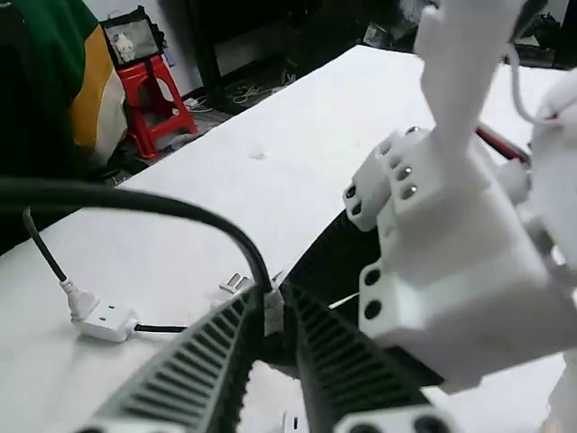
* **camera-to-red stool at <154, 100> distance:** 1802 mm.
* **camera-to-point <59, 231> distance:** 476 mm.
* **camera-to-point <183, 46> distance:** 2038 mm.
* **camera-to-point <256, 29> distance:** 2254 mm.
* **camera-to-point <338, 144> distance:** 508 mm.
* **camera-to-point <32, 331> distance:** 368 mm.
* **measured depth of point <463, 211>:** 111 mm.
